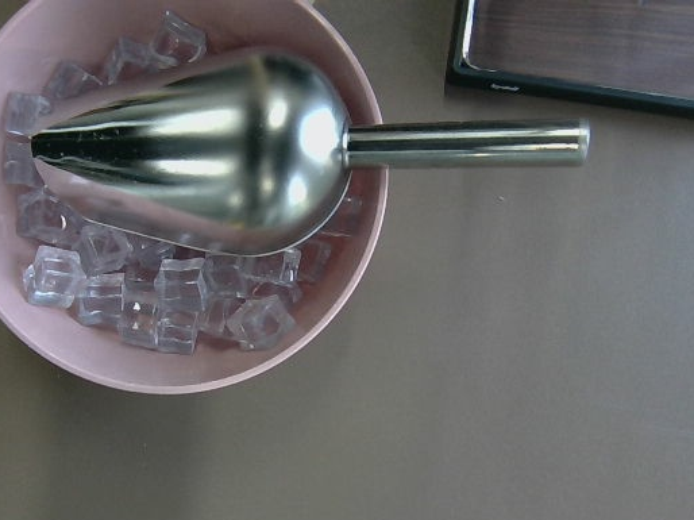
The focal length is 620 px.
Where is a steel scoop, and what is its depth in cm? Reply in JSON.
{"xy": [228, 154], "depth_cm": 26.6}
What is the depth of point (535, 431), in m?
0.37
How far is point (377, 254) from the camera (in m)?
0.38
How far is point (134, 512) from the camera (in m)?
0.38
